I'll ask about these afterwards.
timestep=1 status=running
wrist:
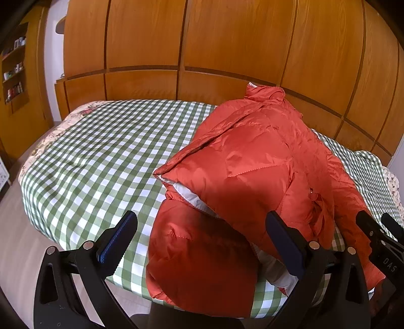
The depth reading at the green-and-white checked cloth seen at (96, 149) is 11.8 inches.
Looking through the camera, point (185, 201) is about 7.6 inches away.
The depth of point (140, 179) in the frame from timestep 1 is 10.2 inches.
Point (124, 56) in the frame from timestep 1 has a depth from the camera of 18.6 inches.
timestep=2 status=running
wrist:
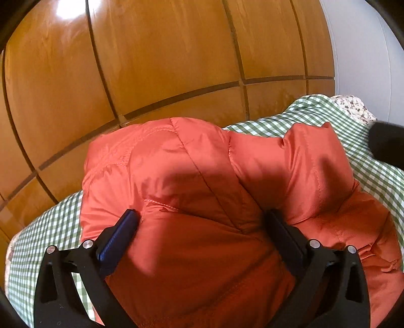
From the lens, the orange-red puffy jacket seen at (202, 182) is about 4.2 inches away.
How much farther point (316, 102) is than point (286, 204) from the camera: 12.9 inches.
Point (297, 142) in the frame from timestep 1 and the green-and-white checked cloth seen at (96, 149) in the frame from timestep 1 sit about 16.7 inches from each other.
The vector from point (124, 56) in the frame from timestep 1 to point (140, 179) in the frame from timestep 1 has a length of 22.9 inches.
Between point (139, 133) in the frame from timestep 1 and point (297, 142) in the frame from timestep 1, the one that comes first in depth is point (297, 142) in the frame from timestep 1.
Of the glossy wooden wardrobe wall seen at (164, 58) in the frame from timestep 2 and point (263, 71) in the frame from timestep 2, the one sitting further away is point (263, 71) in the frame from timestep 2.
